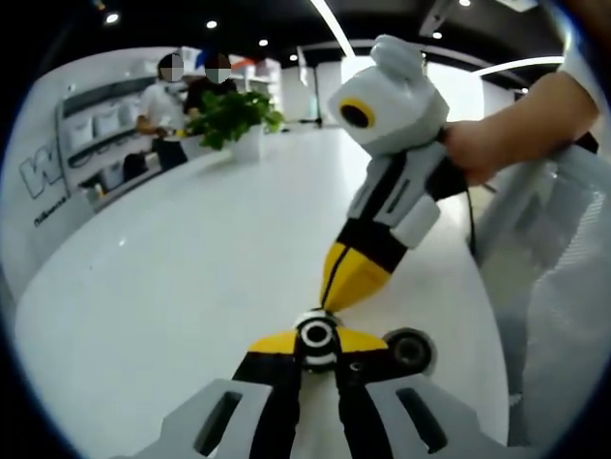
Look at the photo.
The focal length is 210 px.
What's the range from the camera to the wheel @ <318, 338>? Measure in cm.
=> about 12.1 cm
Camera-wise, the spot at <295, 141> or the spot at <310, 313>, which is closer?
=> the spot at <310, 313>
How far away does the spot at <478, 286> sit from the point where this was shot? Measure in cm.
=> about 14.6 cm
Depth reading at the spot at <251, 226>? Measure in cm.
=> about 28.8 cm
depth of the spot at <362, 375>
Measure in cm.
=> about 5.9 cm
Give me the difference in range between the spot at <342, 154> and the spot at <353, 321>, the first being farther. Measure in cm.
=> about 51.3 cm
